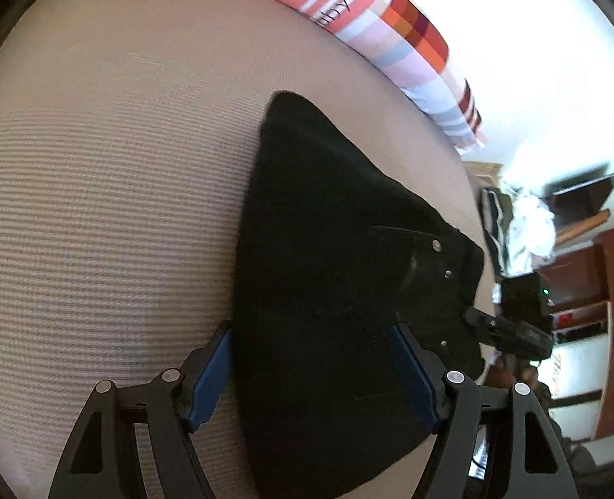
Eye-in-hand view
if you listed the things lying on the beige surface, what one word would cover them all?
fabrics
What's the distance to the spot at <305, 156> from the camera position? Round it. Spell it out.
Five inches.
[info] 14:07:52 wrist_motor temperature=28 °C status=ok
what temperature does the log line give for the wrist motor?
28 °c
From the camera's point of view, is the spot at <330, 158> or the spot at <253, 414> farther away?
The spot at <330, 158>.
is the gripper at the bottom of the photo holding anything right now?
it doesn't look like it's gripping anything, its jaws are open over the dark item.
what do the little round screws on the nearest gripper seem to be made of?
they look like they're made of metal.
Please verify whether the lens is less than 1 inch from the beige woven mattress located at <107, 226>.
No.
